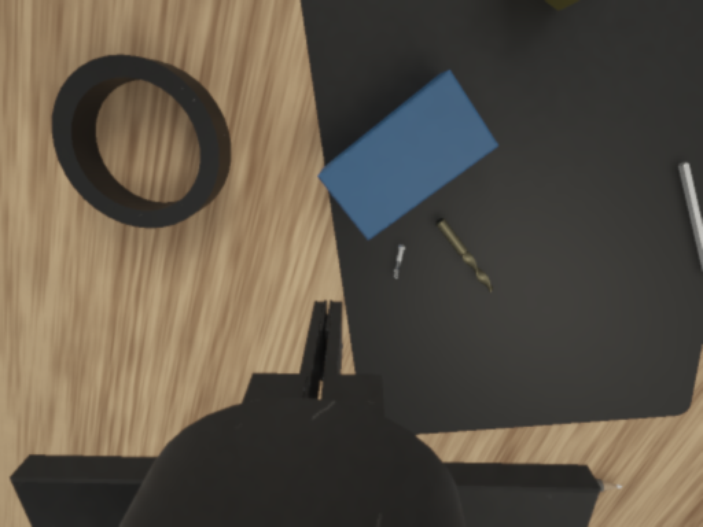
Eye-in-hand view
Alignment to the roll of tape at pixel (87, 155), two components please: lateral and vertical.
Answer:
15.9 cm to the left and 3.2 cm up
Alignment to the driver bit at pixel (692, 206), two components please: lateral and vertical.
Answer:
22.1 cm to the right and 0.2 cm up
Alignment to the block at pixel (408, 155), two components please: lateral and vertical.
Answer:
3.7 cm to the right and 3.7 cm up
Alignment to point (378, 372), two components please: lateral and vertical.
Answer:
2.5 cm to the right and 13.2 cm down
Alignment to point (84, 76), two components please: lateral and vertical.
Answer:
14.4 cm to the left and 7.7 cm up
